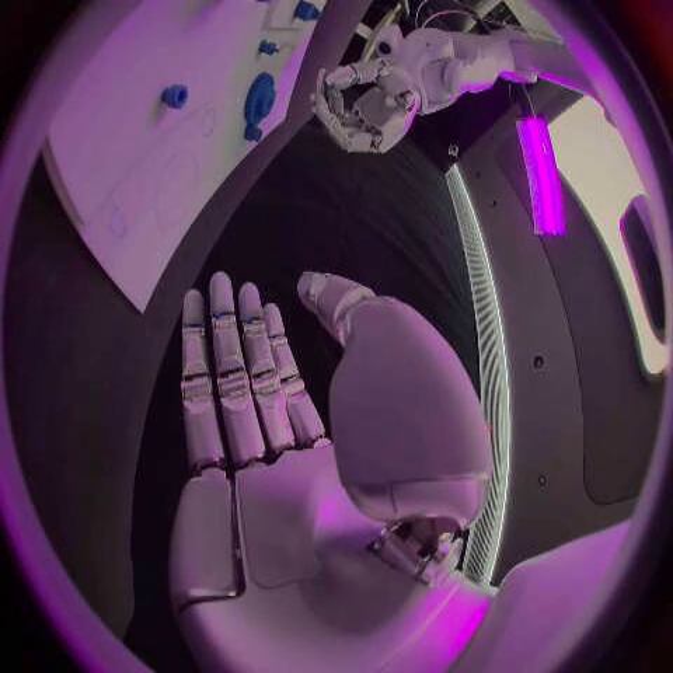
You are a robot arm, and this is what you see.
- Depth reading at the spot at pixel (168, 320)?
a. 0.218 m
b. 0.380 m
- a. 0.218 m
- Give me the depth of the spot at pixel (223, 145).
a. 0.296 m
b. 0.940 m
c. 0.167 m
d. 0.528 m
- c. 0.167 m
- Need to know the nearer one: the spot at pixel (206, 159) or the spot at pixel (219, 163).
a. the spot at pixel (206, 159)
b. the spot at pixel (219, 163)
- a. the spot at pixel (206, 159)
- The spot at pixel (188, 275) and the spot at pixel (191, 187): which one is nearer to the camera?
a. the spot at pixel (188, 275)
b. the spot at pixel (191, 187)
- b. the spot at pixel (191, 187)
- What is the Euclidean distance between the spot at pixel (219, 163) and the spot at pixel (188, 275)?
a. 0.144 m
b. 0.250 m
c. 0.082 m
- a. 0.144 m
- Tell me if the spot at pixel (191, 243) is beyond 0.4 m from the camera.
a. No
b. Yes
- a. No
- What's the as-the-crow-flies distance from the spot at pixel (206, 159) to the spot at pixel (191, 187)?
a. 0.112 m
b. 0.060 m
c. 0.017 m
d. 0.032 m
- d. 0.032 m
- How far is the spot at pixel (168, 320) located from the spot at pixel (191, 243)?
a. 0.020 m
b. 0.044 m
c. 0.097 m
- c. 0.097 m
